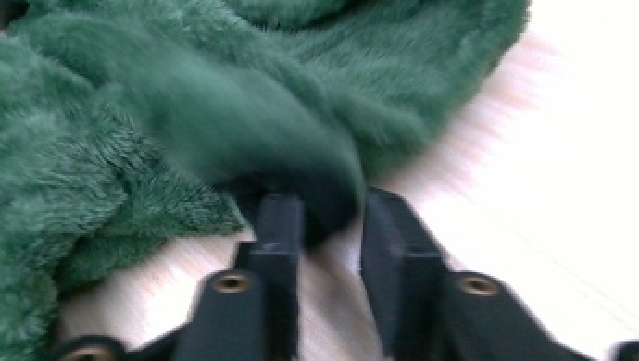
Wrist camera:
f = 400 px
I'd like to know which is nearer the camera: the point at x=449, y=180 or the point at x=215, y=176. the point at x=215, y=176
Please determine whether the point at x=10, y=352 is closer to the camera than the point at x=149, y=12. yes
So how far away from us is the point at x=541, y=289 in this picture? 0.122m
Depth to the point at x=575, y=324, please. 0.117m
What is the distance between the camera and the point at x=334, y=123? 0.107m
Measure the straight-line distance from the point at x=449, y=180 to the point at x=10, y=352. 0.133m
